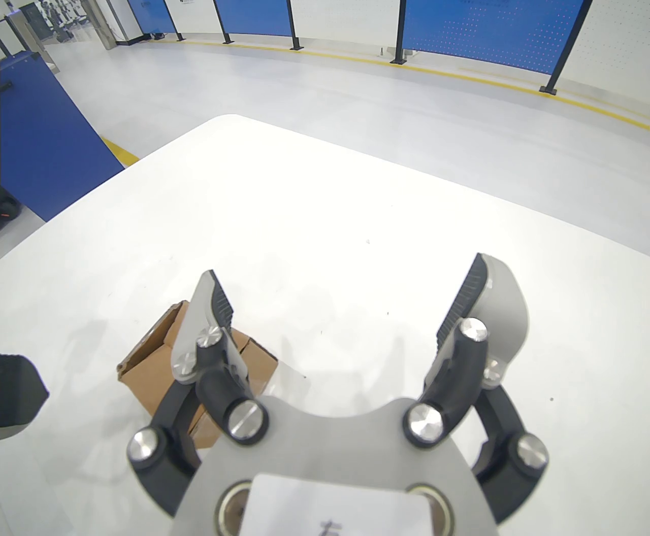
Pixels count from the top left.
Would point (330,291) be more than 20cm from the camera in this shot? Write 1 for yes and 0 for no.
1
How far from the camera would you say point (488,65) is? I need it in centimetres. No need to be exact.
220
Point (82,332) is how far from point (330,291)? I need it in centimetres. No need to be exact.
32
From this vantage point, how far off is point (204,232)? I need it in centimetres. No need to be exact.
36
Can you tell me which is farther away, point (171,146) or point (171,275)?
point (171,146)
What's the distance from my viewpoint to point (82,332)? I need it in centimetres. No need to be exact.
28
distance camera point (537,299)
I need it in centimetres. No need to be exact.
28
